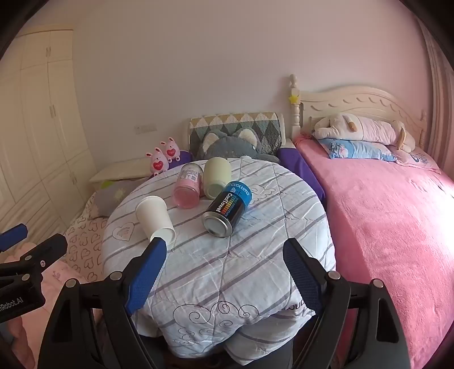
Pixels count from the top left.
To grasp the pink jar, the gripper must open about 6.1 centimetres.
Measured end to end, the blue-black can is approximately 12.5 centimetres.
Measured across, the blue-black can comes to 5.8 centimetres.
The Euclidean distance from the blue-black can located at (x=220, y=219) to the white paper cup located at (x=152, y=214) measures 13.4 centimetres.
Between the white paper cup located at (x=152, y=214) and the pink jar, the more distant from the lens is the pink jar.
